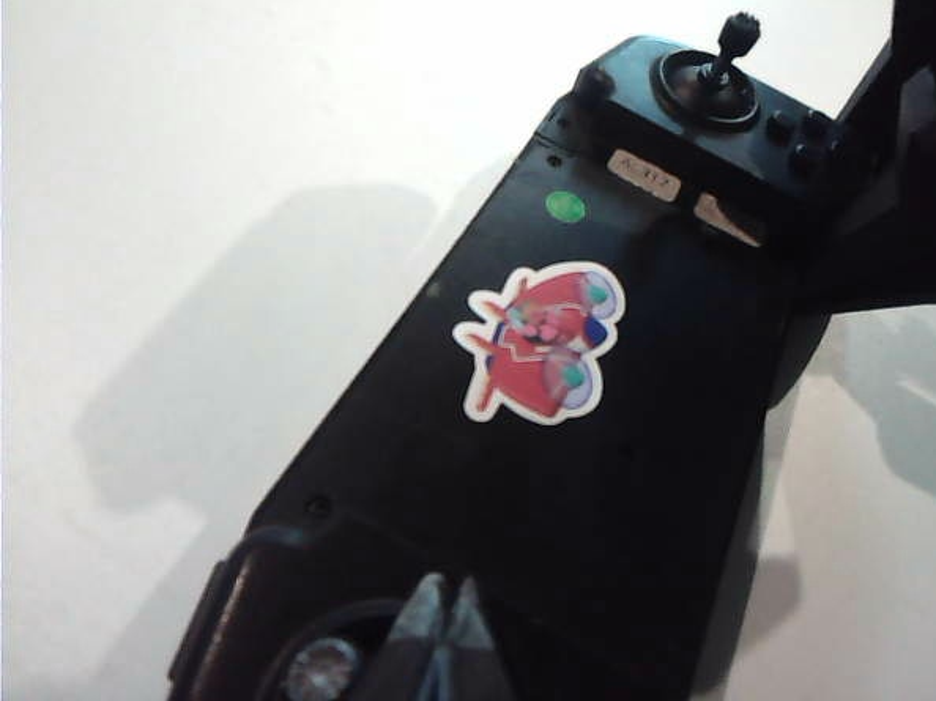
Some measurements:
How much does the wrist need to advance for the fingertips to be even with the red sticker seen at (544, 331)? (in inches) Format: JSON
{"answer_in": 2.7}
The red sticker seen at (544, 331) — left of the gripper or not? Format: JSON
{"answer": false}
